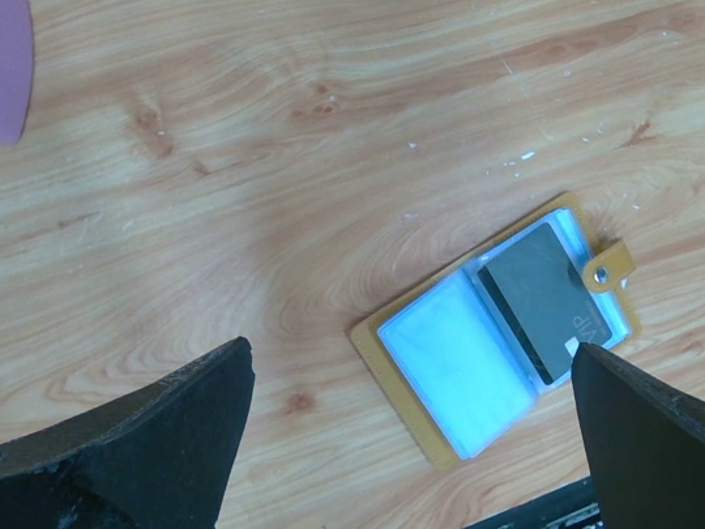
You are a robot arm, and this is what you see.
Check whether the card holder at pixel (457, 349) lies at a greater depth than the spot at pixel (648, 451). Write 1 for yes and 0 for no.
1
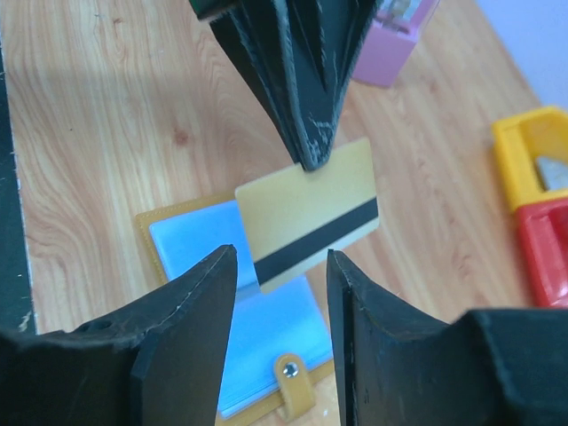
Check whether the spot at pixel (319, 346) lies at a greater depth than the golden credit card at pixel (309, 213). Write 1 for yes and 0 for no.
1
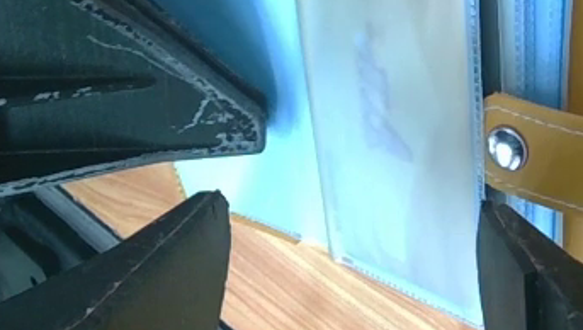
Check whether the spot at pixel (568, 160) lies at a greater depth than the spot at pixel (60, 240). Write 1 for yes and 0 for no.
0
